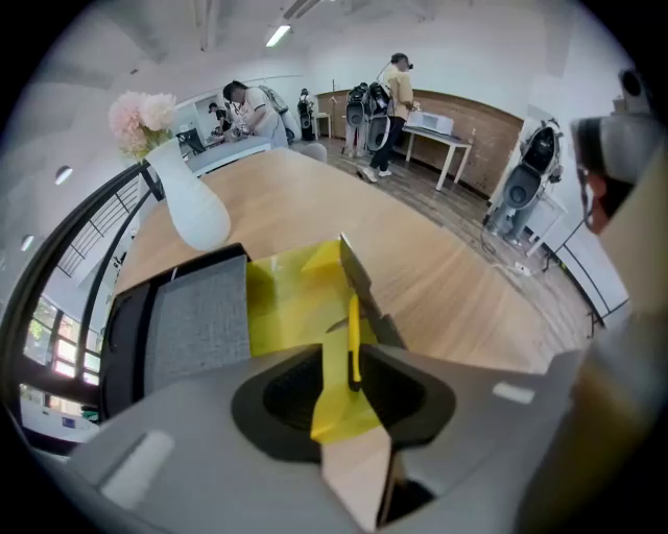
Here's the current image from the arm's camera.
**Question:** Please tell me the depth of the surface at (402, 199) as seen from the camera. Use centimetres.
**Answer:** around 185.3 centimetres

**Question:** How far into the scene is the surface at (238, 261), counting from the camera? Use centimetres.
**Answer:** around 16.1 centimetres

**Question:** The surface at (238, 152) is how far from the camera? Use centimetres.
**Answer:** around 94.7 centimetres

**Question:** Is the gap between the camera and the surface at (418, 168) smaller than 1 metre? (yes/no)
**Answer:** no

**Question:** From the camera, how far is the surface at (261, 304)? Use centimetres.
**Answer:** around 19.0 centimetres

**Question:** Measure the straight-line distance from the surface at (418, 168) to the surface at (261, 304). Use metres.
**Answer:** around 3.466 metres

